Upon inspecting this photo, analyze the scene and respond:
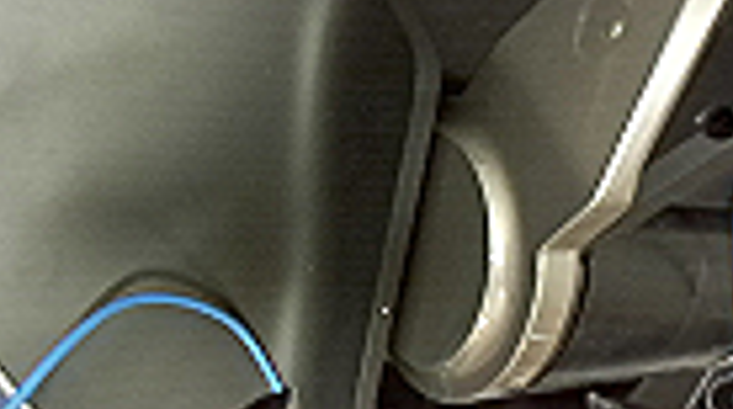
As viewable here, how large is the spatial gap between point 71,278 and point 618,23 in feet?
0.65

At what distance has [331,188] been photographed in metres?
0.20

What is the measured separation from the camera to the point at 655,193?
13.6 centimetres

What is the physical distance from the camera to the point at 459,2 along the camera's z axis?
263 mm

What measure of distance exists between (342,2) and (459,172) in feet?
0.29

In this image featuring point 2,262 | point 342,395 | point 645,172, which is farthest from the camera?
point 342,395

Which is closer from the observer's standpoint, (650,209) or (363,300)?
(650,209)

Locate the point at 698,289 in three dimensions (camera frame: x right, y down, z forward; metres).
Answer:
(0.124, 0.032, 0.181)

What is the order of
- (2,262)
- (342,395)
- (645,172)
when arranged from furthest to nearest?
1. (342,395)
2. (2,262)
3. (645,172)

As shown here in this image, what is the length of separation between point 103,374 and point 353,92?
151 millimetres

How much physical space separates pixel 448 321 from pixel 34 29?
17.8 centimetres

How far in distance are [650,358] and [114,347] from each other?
0.21 metres

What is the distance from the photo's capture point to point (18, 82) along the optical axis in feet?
0.53

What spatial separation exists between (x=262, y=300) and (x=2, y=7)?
14.0cm

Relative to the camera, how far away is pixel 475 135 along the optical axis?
176 mm

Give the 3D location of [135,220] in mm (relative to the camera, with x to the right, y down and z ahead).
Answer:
(-90, 6, 182)

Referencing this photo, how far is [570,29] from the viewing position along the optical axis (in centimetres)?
14.6

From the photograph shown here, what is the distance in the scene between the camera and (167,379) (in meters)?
0.19

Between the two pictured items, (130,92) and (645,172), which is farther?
(130,92)

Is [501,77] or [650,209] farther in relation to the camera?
[501,77]

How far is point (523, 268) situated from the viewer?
0.16 m

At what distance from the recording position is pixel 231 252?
199 mm

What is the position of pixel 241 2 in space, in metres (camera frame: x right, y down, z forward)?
(-0.049, -0.079, 0.190)
